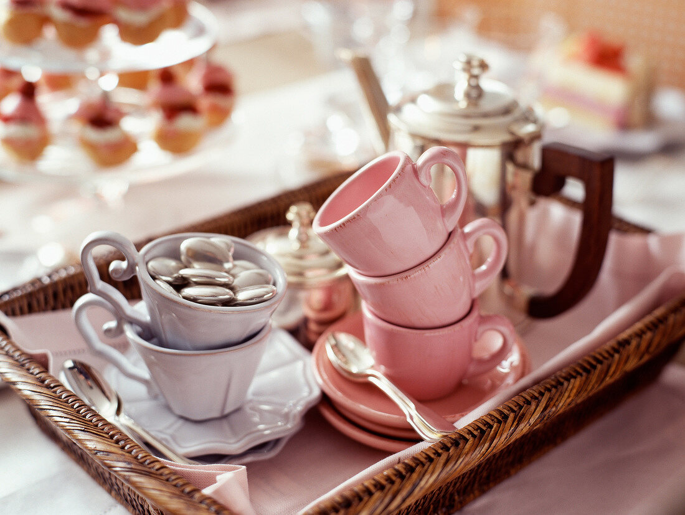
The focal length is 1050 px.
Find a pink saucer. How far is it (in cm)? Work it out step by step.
Pixel: (385, 408)
Opposite edges: (317, 382), (515, 382)
Apparent span = 515 - 317 = 198 px
True span ≈ 10.7 cm
Depth = focal length × true span / apparent span = 1050 × 10.7 / 198 = 56.7 cm
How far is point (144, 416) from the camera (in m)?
0.552
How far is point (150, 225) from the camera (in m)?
0.809
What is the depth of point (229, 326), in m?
0.519
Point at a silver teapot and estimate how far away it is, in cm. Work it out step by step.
Pixel: (499, 165)
Opposite edges: (344, 48), (599, 264)
Apparent span = √((599 - 344)² + (264 - 48)²) = 334 px
True span ≈ 19.4 cm
Depth = focal length × true span / apparent span = 1050 × 19.4 / 334 = 61.0 cm
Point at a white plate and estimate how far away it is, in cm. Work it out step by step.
Pixel: (244, 423)
Opposite edges: (139, 423), (317, 388)
Apparent span = √((317 - 139)² + (423 - 388)²) = 181 px
True span ≈ 9.7 cm
Depth = focal length × true span / apparent span = 1050 × 9.7 / 181 = 56.3 cm
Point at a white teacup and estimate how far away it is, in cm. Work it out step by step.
Pixel: (175, 309)
Opposite edges: (83, 266), (269, 319)
Apparent span = √((269 - 83)² + (319 - 266)²) = 193 px
True span ≈ 9.7 cm
Depth = focal length × true span / apparent span = 1050 × 9.7 / 193 = 52.8 cm
